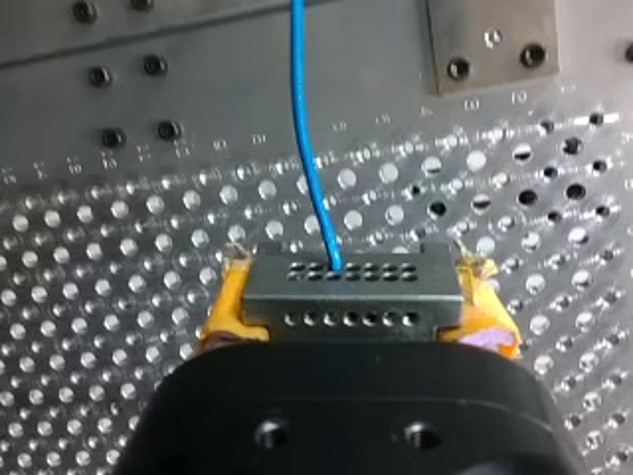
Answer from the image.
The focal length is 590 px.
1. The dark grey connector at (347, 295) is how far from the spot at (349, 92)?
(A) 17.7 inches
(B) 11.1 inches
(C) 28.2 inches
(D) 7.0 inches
(D) 7.0 inches
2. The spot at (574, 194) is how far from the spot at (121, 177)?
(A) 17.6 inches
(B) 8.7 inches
(B) 8.7 inches
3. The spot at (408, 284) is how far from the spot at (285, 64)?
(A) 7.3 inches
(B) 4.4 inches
(A) 7.3 inches
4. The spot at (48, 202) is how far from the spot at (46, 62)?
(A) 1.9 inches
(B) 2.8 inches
(B) 2.8 inches
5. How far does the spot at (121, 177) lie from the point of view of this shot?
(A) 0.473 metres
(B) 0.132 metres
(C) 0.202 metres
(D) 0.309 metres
(D) 0.309 metres
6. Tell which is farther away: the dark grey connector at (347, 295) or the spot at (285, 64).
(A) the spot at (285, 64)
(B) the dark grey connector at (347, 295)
(A) the spot at (285, 64)
